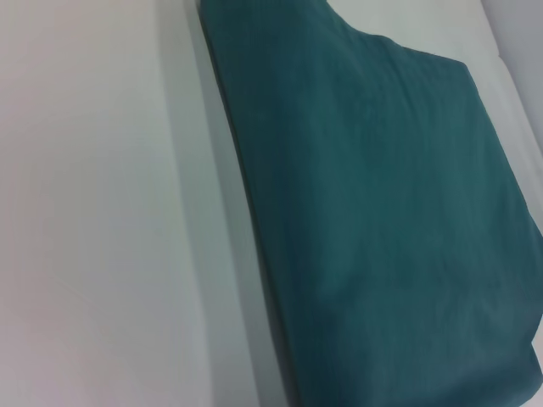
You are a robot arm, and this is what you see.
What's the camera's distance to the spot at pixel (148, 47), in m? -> 0.215
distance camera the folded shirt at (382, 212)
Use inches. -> 9.6
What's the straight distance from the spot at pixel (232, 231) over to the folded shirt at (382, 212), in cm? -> 7.5
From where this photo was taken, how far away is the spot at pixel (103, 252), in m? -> 0.166
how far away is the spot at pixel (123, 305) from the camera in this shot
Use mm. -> 165
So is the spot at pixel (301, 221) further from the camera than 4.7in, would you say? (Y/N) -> Y
